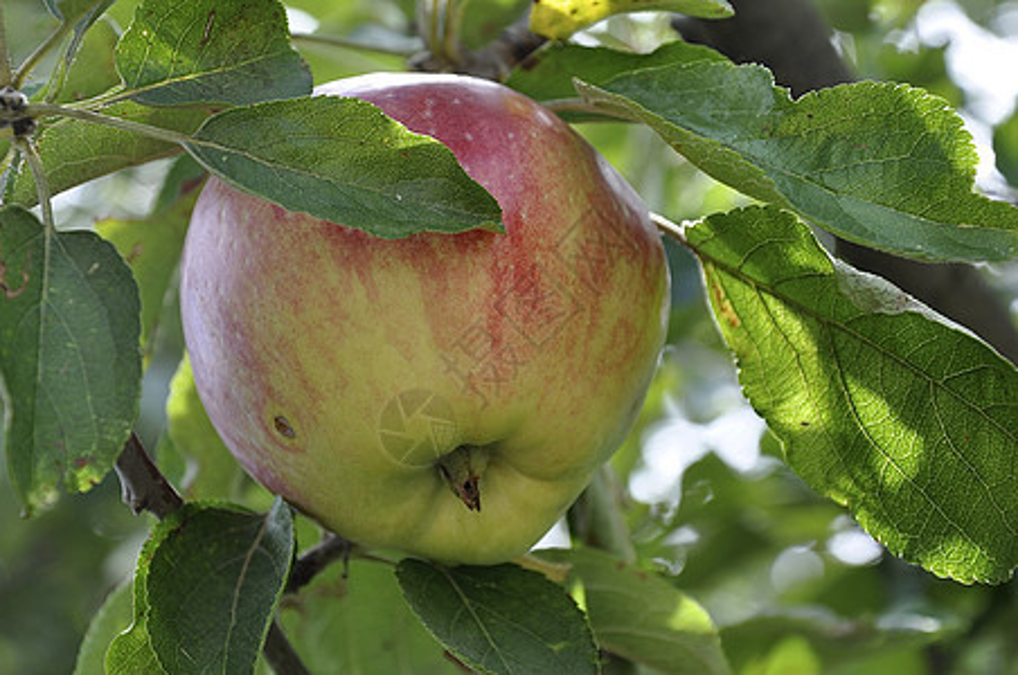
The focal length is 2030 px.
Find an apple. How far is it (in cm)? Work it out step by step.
Position in the image: (433, 336)
Edge pixels: (217, 426), (658, 237)
Apparent size = √((658 - 217)² + (426 - 237)²) = 480 px
Real size ≈ 7.4 cm
Distance = focal length · real size / apparent size = 2030 · 7.4 / 480 = 31.3 cm
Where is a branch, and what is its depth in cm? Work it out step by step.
Position in the image: (145, 482)
Edge pixels: (124, 446), (165, 516)
Apparent size = √((165 - 124)² + (516 - 446)²) = 81 px
Real size ≈ 1.3 cm
Distance = focal length · real size / apparent size = 2030 · 1.3 / 81 = 32.6 cm
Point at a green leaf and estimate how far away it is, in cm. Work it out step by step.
Position in the image: (343, 167)
Edge pixels: (199, 129), (498, 210)
Apparent size = √((498 - 199)² + (210 - 129)²) = 310 px
Real size ≈ 4.5 cm
Distance = focal length · real size / apparent size = 2030 · 4.5 / 310 = 29.5 cm
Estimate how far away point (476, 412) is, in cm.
30.8
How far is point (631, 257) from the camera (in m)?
0.32
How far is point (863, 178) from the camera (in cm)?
31.2
